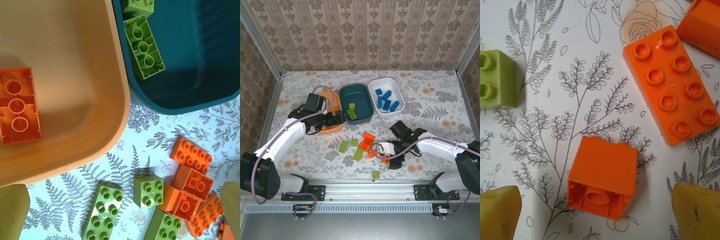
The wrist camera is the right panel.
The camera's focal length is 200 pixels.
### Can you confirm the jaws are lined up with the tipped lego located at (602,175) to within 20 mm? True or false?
True.

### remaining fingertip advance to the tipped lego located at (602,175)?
Close to 0.2 in.

